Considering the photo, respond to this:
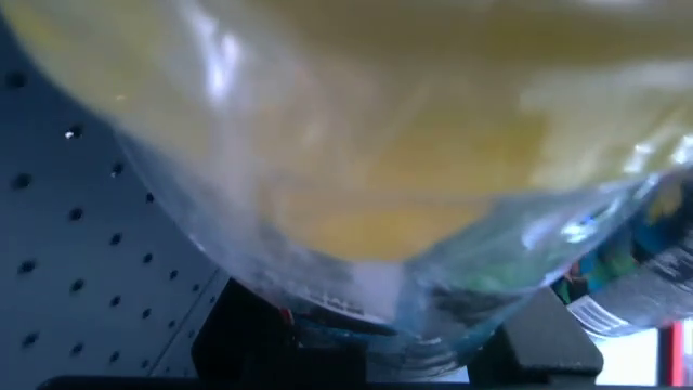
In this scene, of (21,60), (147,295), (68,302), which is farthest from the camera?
(147,295)

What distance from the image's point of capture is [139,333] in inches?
7.64

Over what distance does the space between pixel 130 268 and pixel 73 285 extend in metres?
0.025

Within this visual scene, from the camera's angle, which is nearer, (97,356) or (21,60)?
(21,60)

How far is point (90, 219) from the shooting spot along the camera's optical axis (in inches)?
5.78

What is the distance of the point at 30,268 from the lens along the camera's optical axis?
0.436ft

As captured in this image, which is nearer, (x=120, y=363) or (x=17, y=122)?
(x=17, y=122)

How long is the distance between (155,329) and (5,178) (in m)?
0.121

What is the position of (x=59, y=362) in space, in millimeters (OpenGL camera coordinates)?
(-128, -72, -156)

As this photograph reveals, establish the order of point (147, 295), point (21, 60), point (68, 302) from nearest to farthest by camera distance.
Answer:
point (21, 60) → point (68, 302) → point (147, 295)

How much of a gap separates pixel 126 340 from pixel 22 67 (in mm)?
141

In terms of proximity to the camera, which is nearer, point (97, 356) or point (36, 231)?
point (36, 231)

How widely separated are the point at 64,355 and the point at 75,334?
0.40 inches

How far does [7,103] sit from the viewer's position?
0.109 metres

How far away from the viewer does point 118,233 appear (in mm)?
163

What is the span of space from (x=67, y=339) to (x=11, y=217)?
67mm

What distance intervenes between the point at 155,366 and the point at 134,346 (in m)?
0.028

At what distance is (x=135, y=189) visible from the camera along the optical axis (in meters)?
0.162

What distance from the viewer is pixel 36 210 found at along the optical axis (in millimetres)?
127

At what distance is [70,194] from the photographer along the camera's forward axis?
136 millimetres

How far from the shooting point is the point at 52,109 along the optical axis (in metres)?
0.121

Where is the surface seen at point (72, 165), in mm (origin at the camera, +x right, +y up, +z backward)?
(-104, 14, -133)

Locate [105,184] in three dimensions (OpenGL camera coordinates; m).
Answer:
(-0.101, 0.007, -0.147)
